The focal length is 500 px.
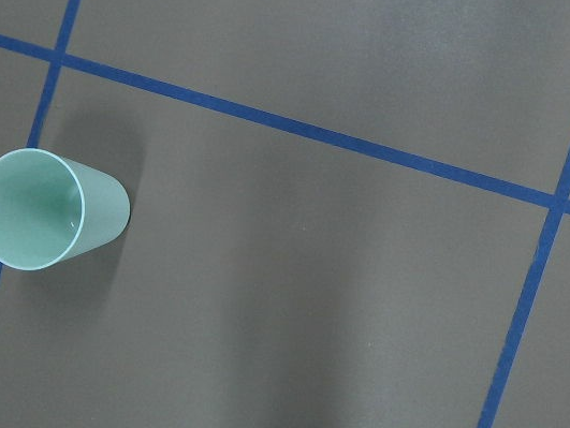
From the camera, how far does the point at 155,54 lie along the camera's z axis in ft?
1.298

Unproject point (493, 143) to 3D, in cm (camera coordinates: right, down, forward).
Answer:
(15.3, -5.2, 35.7)

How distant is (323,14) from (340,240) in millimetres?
173

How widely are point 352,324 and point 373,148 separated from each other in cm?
13.5

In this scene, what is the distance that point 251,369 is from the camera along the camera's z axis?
15.34 inches

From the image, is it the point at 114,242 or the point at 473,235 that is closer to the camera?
the point at 473,235

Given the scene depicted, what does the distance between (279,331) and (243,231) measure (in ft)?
0.274

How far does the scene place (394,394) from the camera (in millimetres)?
373

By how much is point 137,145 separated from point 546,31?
0.320 metres

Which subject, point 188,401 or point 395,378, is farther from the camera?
point 188,401

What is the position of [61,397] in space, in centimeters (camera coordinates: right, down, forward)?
(-18.3, 15.1, 41.5)

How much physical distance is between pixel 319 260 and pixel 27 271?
24.1 cm

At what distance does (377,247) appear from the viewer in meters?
0.372

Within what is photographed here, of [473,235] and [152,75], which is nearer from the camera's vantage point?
[473,235]

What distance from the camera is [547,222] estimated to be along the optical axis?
1.157 ft

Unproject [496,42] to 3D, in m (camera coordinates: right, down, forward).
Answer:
(0.155, -0.126, 0.355)

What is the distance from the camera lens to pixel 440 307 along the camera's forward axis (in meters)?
0.366

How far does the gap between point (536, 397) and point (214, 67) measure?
13.68 inches

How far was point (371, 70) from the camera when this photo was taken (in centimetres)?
37.0

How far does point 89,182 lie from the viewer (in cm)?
33.6

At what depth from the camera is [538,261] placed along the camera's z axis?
35.4 centimetres
